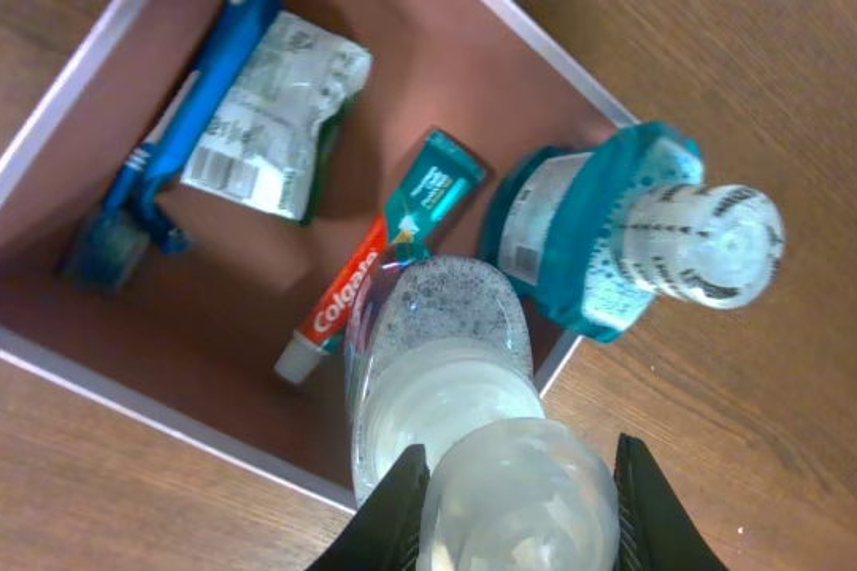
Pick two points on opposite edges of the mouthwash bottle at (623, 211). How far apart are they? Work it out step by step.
Actual span ~ 6.0 cm
Endpoints: (605, 143), (649, 304)
Span in the image = sqrt((649 - 605)**2 + (304 - 143)**2) = 167 px
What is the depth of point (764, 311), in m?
0.360
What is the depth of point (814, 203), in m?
0.358
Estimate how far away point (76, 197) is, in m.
0.202
